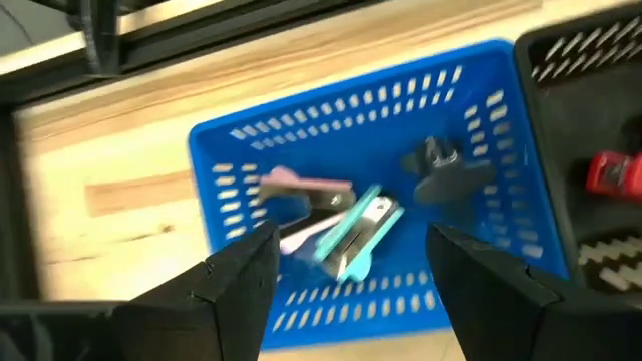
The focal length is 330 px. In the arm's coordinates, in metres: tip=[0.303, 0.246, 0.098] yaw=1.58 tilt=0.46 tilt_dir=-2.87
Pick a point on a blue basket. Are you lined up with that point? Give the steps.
Blue basket: at (337, 131)
Going straight down, the gripper lands at: (358, 230)
Error right in the image ≈ -0.012 m
Error up in the image ≈ 0.059 m
Image right, in the arm's axes = (cos(yaw), sin(yaw)) = (cos(1.58), sin(1.58)) = (-0.009, 1.000)
Image up, in the arm's axes = (-sin(yaw), cos(yaw)) = (-1.000, -0.009)
Move = error right × image right + error up × image up = -0.012 × (-0.009, 1.000) + 0.059 × (-1.000, -0.009) = (-0.059, -0.013) m
New position = tip + move = (0.303, 0.246) + (-0.059, -0.013) = (0.244, 0.233) m
Length of the move = √((-0.059)² + (-0.013)²) = 0.060 m
Lined up (within 0.02 m)? 0.060 ≥ 0.02, so no
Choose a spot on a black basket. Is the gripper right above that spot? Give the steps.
Black basket: at (580, 54)
Going straight down, the gripper lands at: (358, 230)
Error right in the image ≈ 0.107 m
Error up in the image ≈ 0.083 m
Image right, in the arm's axes = (cos(yaw), sin(yaw)) = (cos(1.58), sin(1.58)) = (-0.009, 1.000)
Image up, in the arm's axes = (-sin(yaw), cos(yaw)) = (-1.000, -0.009)
Move = error right × image right + error up × image up = 0.107 × (-0.009, 1.000) + 0.083 × (-1.000, -0.009) = (-0.084, 0.106) m
New position = tip + move = (0.303, 0.246) + (-0.084, 0.106) = (0.219, 0.352) m
Length of the move = √((-0.084)² + 0.106²) = 0.135 m
Lined up (within 0.02 m)? 0.135 ≥ 0.02, so no
